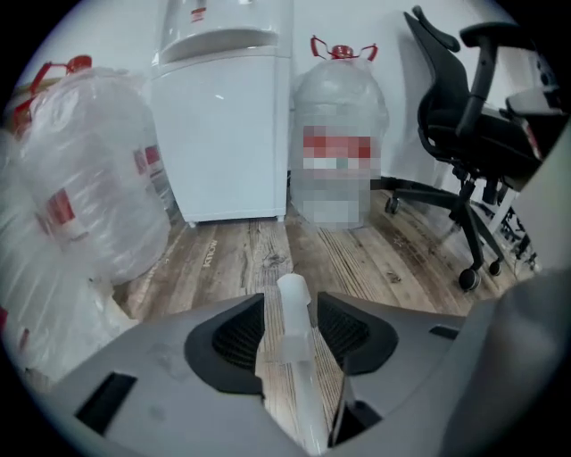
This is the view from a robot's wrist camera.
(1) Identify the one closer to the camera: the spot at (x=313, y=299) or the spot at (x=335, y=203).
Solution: the spot at (x=313, y=299)
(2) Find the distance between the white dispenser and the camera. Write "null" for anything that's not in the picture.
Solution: 21.2 cm
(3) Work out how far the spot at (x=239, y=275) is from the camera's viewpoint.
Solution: 25.1 cm
